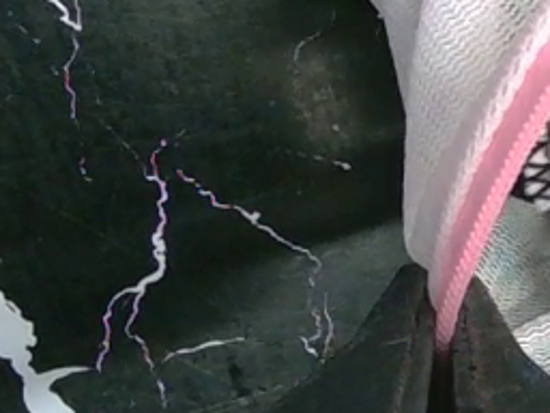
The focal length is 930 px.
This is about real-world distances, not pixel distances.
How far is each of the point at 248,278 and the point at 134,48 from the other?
53 mm

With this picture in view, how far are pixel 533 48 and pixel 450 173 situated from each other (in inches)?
0.82

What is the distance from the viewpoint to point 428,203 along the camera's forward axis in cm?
12.8

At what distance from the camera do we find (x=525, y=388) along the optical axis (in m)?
0.092

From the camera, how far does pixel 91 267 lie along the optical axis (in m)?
0.193

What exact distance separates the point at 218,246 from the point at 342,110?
3.8 centimetres

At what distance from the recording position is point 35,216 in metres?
0.188

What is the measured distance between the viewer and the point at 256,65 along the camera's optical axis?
187mm

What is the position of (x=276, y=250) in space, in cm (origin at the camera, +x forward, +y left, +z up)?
(20.0, -0.1, -0.9)

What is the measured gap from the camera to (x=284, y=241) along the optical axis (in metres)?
0.200

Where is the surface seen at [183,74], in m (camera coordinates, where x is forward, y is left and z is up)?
(0.185, 0.017, 0.026)

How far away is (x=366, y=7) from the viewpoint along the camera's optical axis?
18.8 cm

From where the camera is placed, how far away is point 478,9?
120 millimetres

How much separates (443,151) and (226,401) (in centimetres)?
10.2

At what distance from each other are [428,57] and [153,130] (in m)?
0.075

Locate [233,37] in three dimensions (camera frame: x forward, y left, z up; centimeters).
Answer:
(18.5, 0.7, 3.3)

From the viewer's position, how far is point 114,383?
201 millimetres
